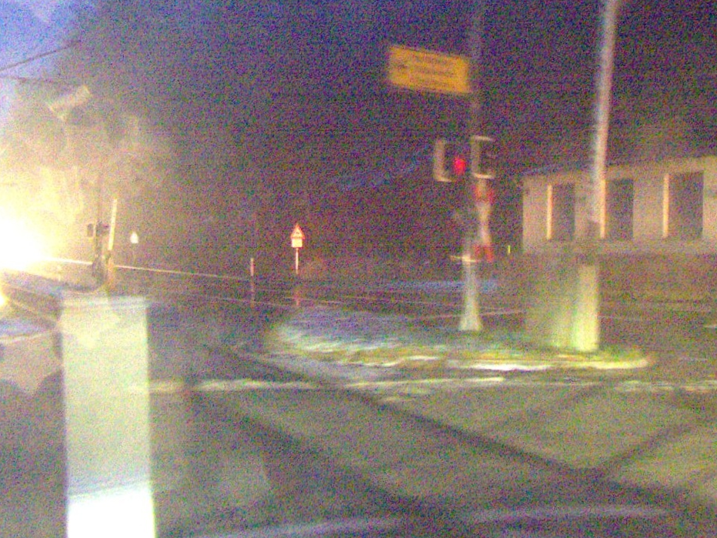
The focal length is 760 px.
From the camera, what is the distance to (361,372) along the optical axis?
8.87 metres

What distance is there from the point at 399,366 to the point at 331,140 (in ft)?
129

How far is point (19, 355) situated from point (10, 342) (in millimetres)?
1588

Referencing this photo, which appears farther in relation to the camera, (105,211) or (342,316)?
(105,211)

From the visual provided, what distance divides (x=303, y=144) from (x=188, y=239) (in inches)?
819

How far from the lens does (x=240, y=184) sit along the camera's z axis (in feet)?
181

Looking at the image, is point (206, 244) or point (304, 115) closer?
point (304, 115)

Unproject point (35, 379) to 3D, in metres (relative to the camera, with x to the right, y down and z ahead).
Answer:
(-3.54, 1.16, 8.10)

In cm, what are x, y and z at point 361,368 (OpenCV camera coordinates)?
(3, 115, 917)

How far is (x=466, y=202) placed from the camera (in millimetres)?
12331

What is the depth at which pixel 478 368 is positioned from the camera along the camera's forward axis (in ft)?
29.6

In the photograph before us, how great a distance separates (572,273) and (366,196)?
36325 mm

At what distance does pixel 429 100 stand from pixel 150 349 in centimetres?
564

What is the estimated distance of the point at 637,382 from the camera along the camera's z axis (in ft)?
27.5

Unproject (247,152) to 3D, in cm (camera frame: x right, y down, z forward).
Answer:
(-774, -767, 5148)

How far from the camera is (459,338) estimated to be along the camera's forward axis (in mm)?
10496

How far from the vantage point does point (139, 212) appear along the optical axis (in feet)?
232

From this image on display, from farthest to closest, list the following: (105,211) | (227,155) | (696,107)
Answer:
1. (227,155)
2. (696,107)
3. (105,211)

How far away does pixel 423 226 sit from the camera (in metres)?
41.3

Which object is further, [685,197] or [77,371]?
[685,197]

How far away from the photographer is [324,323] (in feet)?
40.1

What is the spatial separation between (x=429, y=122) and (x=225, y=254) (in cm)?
4192

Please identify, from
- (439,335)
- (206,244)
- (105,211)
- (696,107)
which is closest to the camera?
(439,335)
